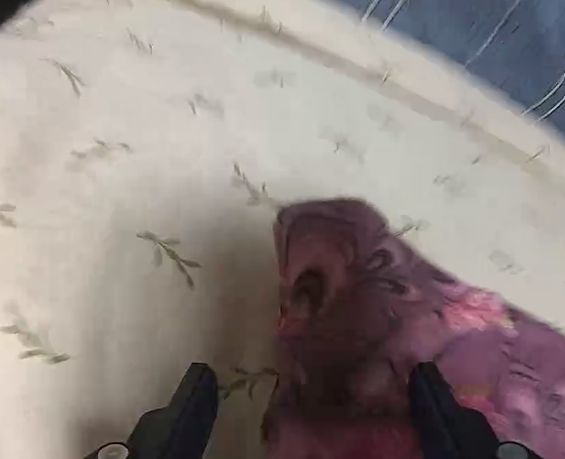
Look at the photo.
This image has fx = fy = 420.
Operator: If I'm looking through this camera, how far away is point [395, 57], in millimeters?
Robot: 295 millimeters.
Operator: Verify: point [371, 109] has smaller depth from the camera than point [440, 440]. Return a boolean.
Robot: False
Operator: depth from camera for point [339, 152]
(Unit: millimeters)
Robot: 238 millimeters.
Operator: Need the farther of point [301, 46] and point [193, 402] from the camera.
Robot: Point [301, 46].
